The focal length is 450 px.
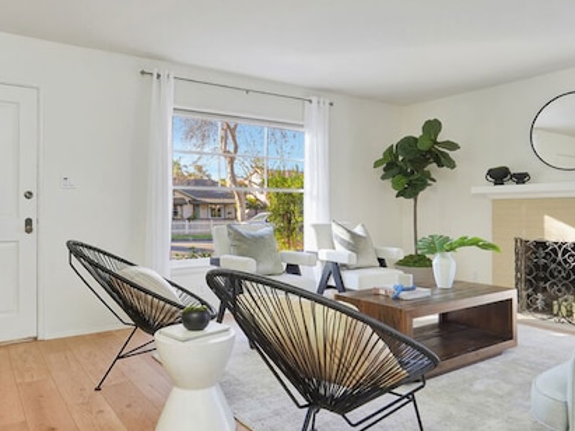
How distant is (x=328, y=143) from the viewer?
198 inches

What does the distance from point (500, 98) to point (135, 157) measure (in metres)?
3.84

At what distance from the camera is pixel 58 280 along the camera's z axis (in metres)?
3.52

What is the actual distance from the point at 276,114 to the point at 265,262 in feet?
5.99

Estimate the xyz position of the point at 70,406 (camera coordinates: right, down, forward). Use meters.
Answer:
(-1.12, 0.98, 2.28)

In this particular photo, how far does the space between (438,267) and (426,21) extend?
5.79 ft

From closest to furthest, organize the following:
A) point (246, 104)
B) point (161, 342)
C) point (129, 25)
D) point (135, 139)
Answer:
point (161, 342) → point (129, 25) → point (135, 139) → point (246, 104)

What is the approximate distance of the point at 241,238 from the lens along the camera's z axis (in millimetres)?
3712

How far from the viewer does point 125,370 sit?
2.80m

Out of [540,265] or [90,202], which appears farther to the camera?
[540,265]

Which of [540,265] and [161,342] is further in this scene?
[540,265]

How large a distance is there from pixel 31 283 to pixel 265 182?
2.43m

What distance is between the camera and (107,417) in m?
2.16

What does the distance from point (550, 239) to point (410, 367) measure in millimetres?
3573

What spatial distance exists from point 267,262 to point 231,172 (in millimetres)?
1272

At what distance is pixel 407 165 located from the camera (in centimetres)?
526

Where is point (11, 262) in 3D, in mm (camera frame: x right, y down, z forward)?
(-2110, 358, 3330)

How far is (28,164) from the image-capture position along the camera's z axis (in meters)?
3.39

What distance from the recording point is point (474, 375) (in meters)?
2.80

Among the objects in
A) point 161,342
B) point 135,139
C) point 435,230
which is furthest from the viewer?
point 435,230

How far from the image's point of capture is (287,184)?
5006 millimetres

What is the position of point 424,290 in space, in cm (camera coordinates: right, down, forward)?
(92, 51, 315)

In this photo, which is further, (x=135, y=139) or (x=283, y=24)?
(x=135, y=139)
